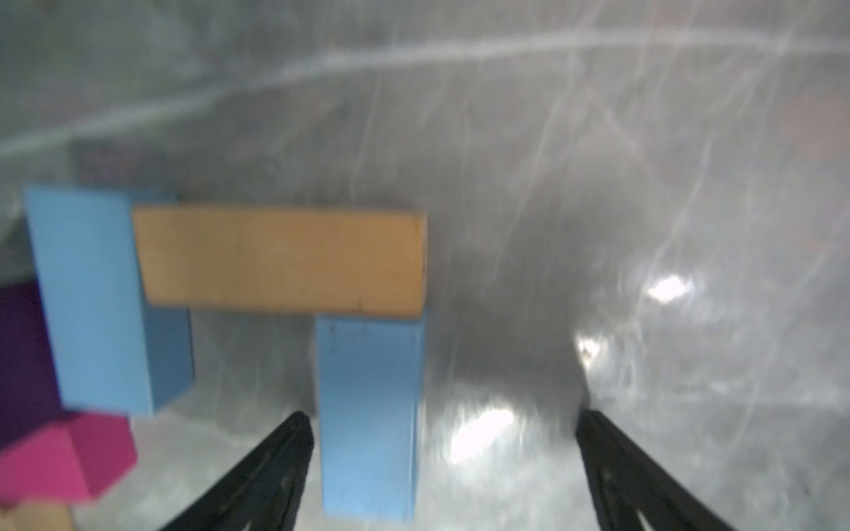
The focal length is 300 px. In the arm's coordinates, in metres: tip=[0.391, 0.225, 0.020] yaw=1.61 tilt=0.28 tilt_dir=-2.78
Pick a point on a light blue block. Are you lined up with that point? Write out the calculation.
Light blue block: at (119, 344)
Where the gripper would land: (445, 418)
Error right in the picture ≈ -0.093 m
Error up in the picture ≈ 0.030 m
Picture right, in the arm's axes = (cos(yaw), sin(yaw)) = (cos(1.61), sin(1.61)) = (-0.039, 0.999)
Picture up, in the arm's axes = (-sin(yaw), cos(yaw)) = (-0.999, -0.039)
Move = error right × picture right + error up × picture up = -0.093 × (-0.039, 0.999) + 0.030 × (-0.999, -0.039) = (-0.026, -0.094) m
Goal = tip + move = (0.391, 0.225) + (-0.026, -0.094) = (0.365, 0.131) m
Distance to move = √((-0.026)² + (-0.094)²) = 0.098 m
Lined up (within 0.02 m)? 0.098 ≥ 0.02, so no
